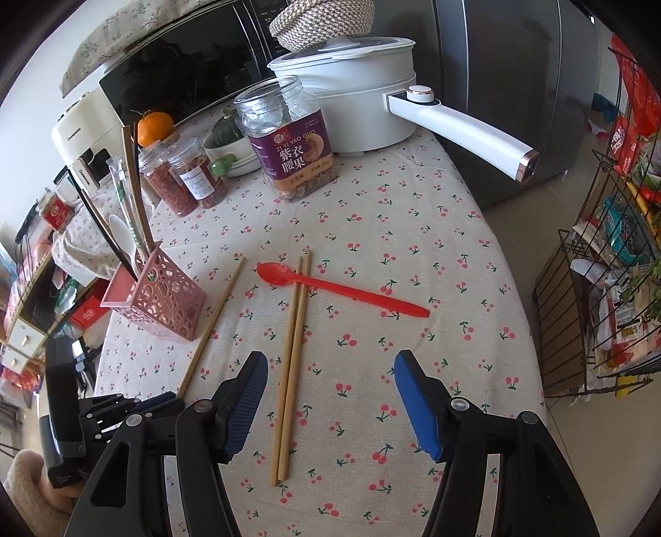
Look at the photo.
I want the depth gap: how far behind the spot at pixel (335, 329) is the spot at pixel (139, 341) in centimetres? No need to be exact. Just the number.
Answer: 5
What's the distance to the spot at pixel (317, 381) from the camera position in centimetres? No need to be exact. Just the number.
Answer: 21
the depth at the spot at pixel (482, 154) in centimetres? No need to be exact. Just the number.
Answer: 20
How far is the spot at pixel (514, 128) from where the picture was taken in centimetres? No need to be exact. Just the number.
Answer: 38
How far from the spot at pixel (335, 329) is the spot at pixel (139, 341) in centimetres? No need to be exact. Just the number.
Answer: 28
